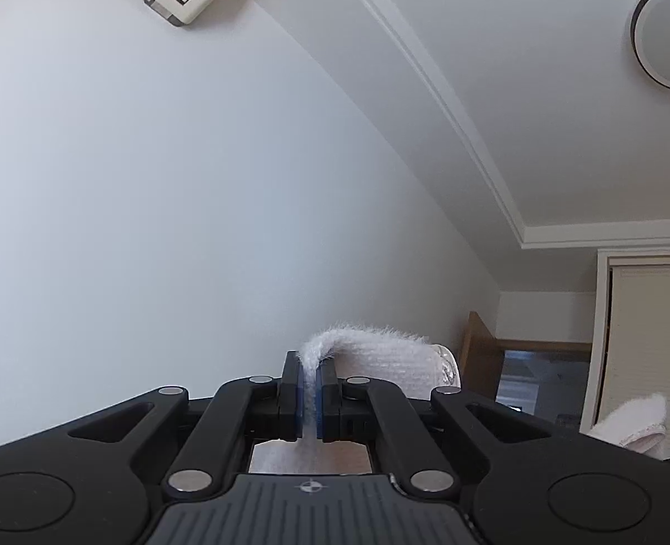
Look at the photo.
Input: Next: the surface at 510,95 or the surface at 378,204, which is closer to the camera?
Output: surface at 510,95
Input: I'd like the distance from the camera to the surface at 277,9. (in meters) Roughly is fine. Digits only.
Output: 1.3
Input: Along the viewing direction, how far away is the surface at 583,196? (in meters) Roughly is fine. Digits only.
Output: 1.9
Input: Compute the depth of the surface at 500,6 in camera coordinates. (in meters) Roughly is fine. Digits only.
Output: 1.1
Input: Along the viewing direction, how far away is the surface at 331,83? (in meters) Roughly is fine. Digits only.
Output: 1.6
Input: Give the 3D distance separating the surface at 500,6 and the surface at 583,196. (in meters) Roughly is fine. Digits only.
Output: 1.2
